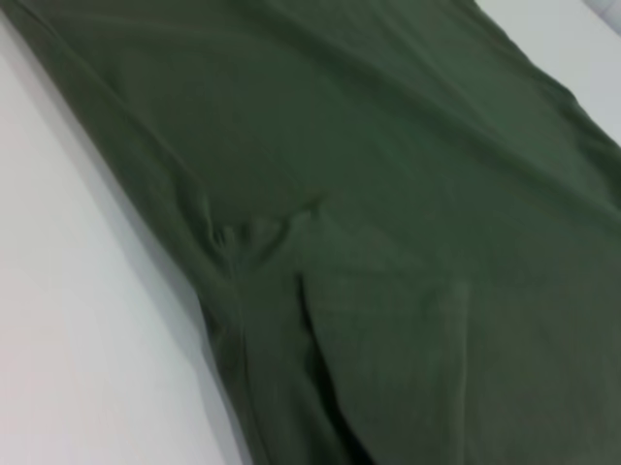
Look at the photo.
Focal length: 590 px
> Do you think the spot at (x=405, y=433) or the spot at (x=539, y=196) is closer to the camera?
the spot at (x=405, y=433)
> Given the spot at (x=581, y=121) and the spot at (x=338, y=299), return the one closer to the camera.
the spot at (x=338, y=299)
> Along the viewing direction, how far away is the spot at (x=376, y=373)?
26.4 cm
